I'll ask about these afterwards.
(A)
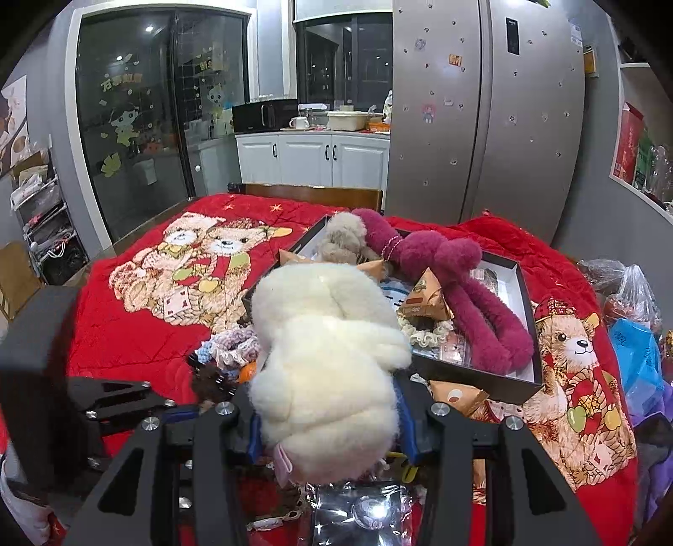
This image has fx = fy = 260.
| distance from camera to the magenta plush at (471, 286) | 28.1 cm. |
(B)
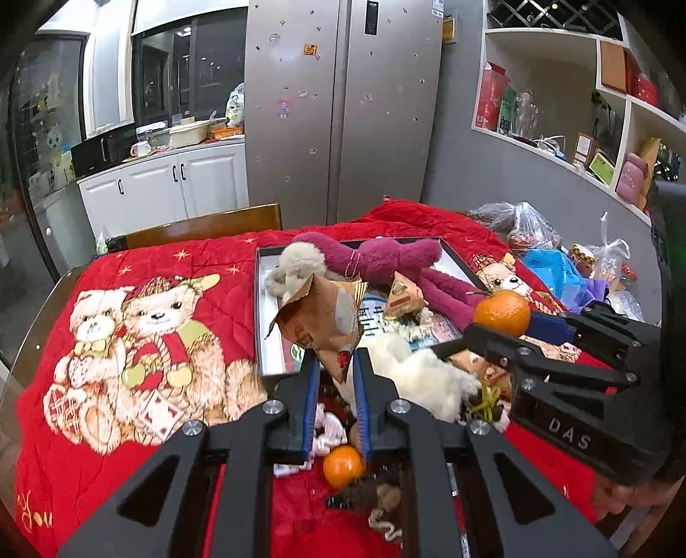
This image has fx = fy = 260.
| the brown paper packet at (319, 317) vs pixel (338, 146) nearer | The brown paper packet at (319, 317). |
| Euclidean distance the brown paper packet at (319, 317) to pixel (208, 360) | 22.2 cm. |
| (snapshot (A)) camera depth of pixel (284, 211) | 50.7 cm. |
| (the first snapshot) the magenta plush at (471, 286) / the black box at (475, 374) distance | 13.0 cm. |
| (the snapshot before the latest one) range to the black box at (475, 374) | 18.7 cm. |
